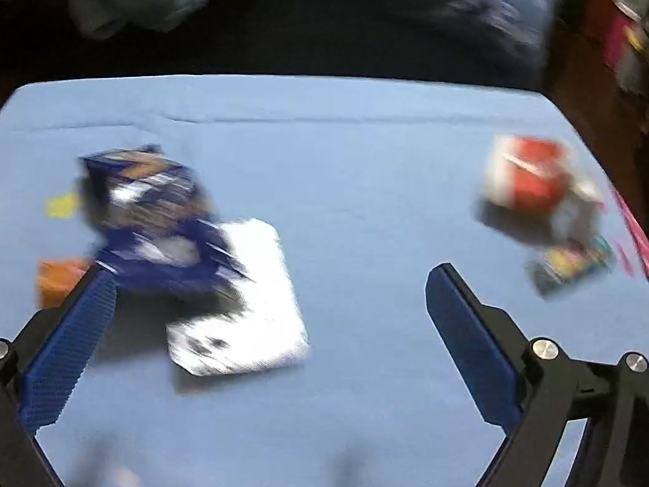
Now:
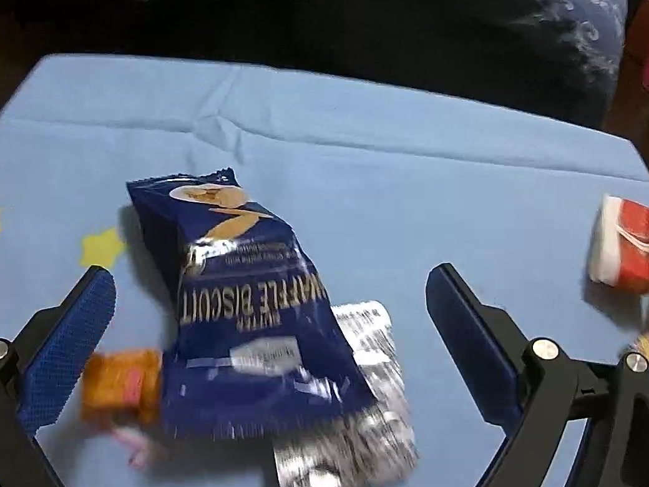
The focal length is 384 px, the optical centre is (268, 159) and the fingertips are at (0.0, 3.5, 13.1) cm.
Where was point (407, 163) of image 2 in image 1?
[303, 130]
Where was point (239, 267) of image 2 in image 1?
[152, 195]
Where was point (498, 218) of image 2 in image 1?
[385, 162]
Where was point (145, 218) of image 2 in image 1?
[94, 180]
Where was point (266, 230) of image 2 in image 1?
[173, 172]
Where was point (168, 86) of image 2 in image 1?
[111, 96]
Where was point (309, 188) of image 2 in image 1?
[217, 154]
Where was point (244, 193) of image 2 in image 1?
[162, 155]
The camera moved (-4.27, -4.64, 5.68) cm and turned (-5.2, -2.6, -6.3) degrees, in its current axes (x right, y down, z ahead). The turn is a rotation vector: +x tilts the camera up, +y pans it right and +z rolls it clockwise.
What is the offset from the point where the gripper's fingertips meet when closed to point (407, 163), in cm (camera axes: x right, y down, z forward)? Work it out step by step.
Match in image 1: (303, 130)
Lens distortion: too large to triangulate
Depth ≈ 22.1 cm
Right of the camera ≈ 8.4 cm
Down from the camera ≈ 0.3 cm
Offset = (right, down, depth) - fingertips = (8.4, 0.3, 22.1) - (0.0, 3.5, 13.1) = (8.4, -3.2, 9.0) cm
If I closed now, would that point be between the fingertips? no
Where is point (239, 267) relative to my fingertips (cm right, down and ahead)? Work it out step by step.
Match in image 1: (152, 195)
Lens distortion: small
Corrected for the turn = (152, 195) rotated by (5.2, 2.6, 6.3) degrees = (170, 148)
Parallax in y = 148 - 267 = -119 px
Pixels from centre = 148 - 159 = -11 px
Depth = (focal length × move down - pixels from centre × move ahead) / parallax = (384 × (-4.64) - (-11) × 5.68) / (-119) = (-1781.76 - (-62.48)) / (-119) = -1719.28 / (-119) = 14.4 cm
Right of the camera = (x - centre x) × depth / focal length = (239 - 268) × 14.4 / 384 = -1.1 cm
Down from the camera = (y - centre y) × depth / focal length = (267 - 159) × 14.4 / 384 = 4.0 cm
Offset = (right, down, depth) - fingertips = (-1.1, 4.0, 14.4) - (0.0, 3.5, 13.1) = (-1.1, 0.5, 1.3) cm
If I closed now, would that point be between the fingertips? maybe
